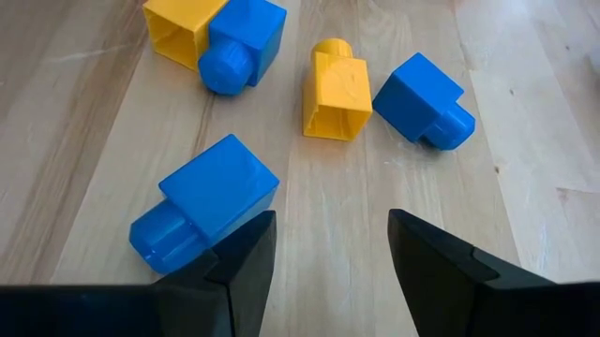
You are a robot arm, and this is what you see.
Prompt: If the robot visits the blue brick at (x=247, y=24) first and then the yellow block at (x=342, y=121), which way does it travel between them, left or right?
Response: Right

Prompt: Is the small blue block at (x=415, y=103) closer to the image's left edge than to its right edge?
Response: No

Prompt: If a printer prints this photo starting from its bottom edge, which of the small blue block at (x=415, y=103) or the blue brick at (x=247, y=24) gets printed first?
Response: The small blue block

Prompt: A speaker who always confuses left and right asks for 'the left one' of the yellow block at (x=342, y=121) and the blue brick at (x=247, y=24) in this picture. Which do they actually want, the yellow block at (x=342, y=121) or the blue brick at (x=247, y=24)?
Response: The yellow block

